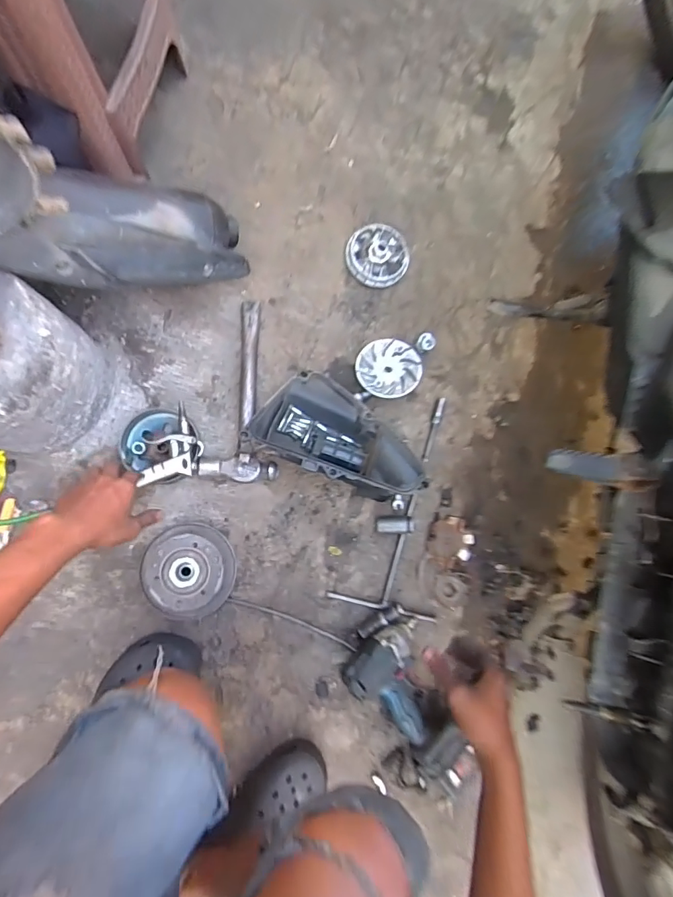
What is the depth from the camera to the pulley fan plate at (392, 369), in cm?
82.4
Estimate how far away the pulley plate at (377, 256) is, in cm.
83.8
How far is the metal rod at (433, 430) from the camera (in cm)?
83.1
